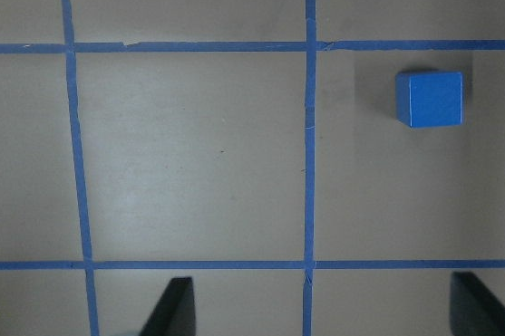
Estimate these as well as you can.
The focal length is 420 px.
| Euclidean distance to the blue block from fingertips | 27 cm |
